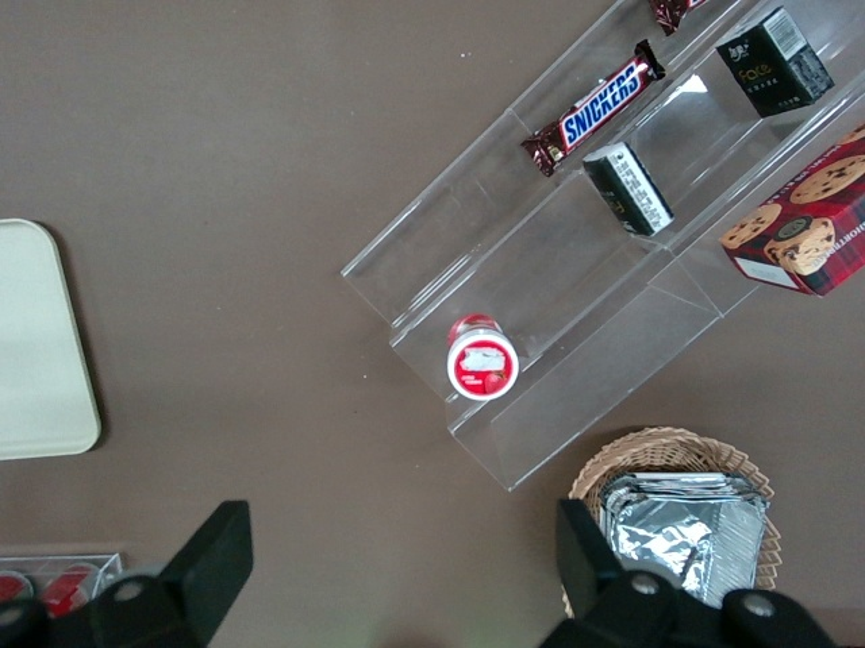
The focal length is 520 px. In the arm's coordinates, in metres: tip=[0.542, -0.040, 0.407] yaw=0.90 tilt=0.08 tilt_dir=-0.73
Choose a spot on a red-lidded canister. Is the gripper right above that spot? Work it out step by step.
Red-lidded canister: at (483, 359)
Going straight down, the gripper lands at: (433, 294)
Error right in the picture ≈ 0.041 m
Error up in the picture ≈ -0.025 m
Picture right, in the arm's axes = (cos(yaw), sin(yaw)) = (cos(0.90), sin(0.90)) = (0.622, 0.783)
Picture up, in the arm's axes = (-sin(yaw), cos(yaw)) = (-0.783, 0.622)
Move = error right · picture right + error up · picture up = 0.041 · (0.622, 0.783) + (-0.025) · (-0.783, 0.622) = (0.045, 0.017) m
New position = tip + move = (0.542, -0.040) + (0.045, 0.017) = (0.587, -0.023) m
Distance to move = √(0.045² + 0.017²) = 0.048 m
Lined up (within 0.02 m)? 0.048 ≥ 0.02, so no
